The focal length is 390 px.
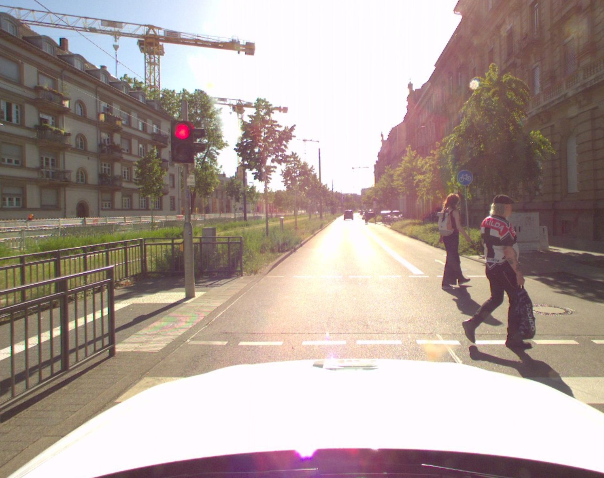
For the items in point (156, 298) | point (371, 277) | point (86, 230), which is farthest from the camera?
point (86, 230)

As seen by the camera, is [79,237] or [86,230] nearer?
[79,237]

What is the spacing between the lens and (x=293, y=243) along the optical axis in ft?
52.5

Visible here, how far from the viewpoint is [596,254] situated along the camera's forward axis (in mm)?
11338

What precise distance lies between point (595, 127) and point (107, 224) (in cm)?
2857

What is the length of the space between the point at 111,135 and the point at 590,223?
4408cm

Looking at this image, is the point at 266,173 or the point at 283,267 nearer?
the point at 283,267

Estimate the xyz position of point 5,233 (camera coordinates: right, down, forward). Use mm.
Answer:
(-12031, -305, 17461)

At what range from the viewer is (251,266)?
35.6ft

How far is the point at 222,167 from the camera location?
70.6 m

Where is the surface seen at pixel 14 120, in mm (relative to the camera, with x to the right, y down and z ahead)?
(-21963, -9107, 32143)

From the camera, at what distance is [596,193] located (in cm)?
1515

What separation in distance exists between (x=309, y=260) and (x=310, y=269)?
1774 millimetres

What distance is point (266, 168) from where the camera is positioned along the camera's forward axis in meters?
16.8

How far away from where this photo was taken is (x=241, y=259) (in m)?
10.2

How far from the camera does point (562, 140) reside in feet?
57.9

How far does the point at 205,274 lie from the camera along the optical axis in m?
10.1

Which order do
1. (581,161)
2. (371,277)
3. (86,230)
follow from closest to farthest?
1. (371,277)
2. (581,161)
3. (86,230)

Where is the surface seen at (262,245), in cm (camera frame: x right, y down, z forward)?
(-142, 22, 1523)

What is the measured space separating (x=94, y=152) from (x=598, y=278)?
43397 mm

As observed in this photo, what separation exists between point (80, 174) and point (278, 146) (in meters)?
30.6

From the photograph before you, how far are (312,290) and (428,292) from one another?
2.25m

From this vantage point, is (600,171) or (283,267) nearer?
(283,267)
